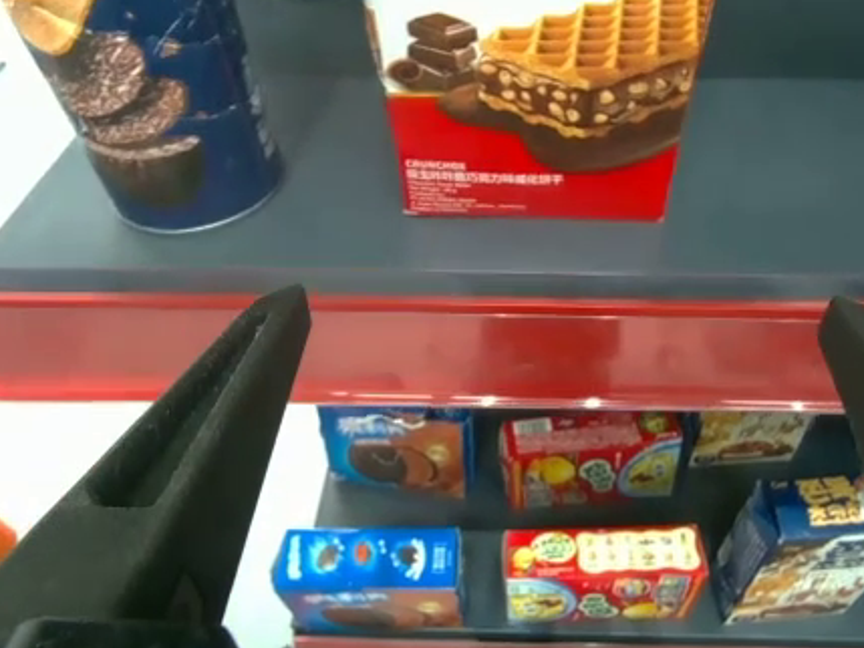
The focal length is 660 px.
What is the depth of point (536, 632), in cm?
52.8
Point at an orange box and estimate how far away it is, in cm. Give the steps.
Location: (585, 574)
Edge pixels: (506, 577), (705, 571)
Size in the image = sqrt((705 - 506)^2 + (577 - 571)^2) = 199 px
Actual size ≈ 14.7 cm
Distance from the camera = focal length * actual size / size in the image = 660 * 14.7 / 199 = 48.8 cm
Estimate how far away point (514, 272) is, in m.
0.228
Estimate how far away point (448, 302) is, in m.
0.226
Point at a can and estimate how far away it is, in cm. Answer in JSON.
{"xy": [137, 49], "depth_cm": 19.9}
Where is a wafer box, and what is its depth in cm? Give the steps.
Location: (536, 71)
Edge pixels: (387, 101), (689, 101)
Size in the image = 689 - 387 = 302 px
Actual size ≈ 9.7 cm
Distance from the camera = focal length * actual size / size in the image = 660 * 9.7 / 302 = 21.2 cm
